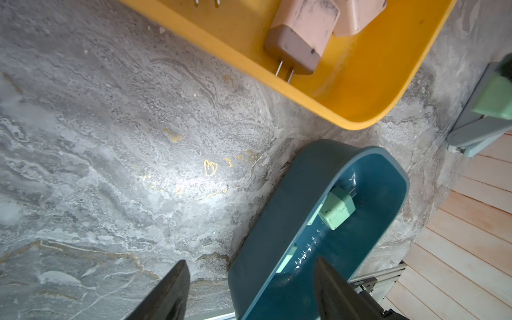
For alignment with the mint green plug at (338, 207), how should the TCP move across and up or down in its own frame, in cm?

Right: 11.5 centimeters, down: 6.9 centimeters.

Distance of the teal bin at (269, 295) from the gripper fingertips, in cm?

About 21.9 centimeters.

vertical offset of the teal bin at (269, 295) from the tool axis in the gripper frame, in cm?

Down: 19.7 centimeters.

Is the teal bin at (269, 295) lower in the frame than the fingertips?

Yes.

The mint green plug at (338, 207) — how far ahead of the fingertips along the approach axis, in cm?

About 12.4 centimeters.

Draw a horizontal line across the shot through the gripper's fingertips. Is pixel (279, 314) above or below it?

Below.

